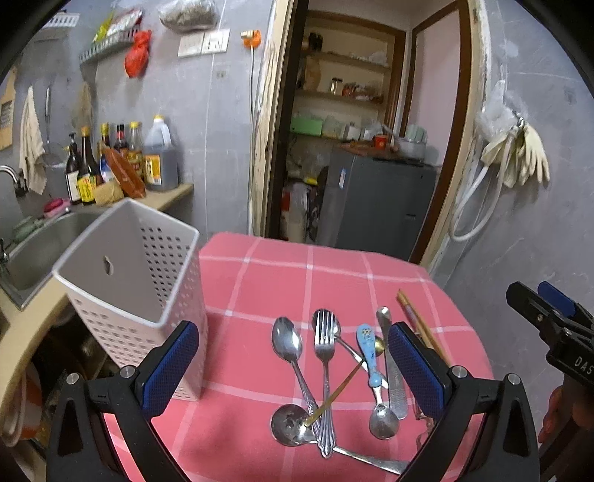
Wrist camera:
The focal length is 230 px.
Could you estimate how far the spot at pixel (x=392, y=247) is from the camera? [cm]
Around 122.2 centimeters.
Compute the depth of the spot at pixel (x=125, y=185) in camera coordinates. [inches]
20.8 inches, roughly.
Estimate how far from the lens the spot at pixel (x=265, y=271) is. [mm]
About 358 millimeters from the camera.
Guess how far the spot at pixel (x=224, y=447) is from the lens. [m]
Roughly 0.150 meters from the viewpoint.
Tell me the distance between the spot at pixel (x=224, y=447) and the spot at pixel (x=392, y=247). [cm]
roughly 126.8 centimeters
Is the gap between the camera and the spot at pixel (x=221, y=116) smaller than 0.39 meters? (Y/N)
N
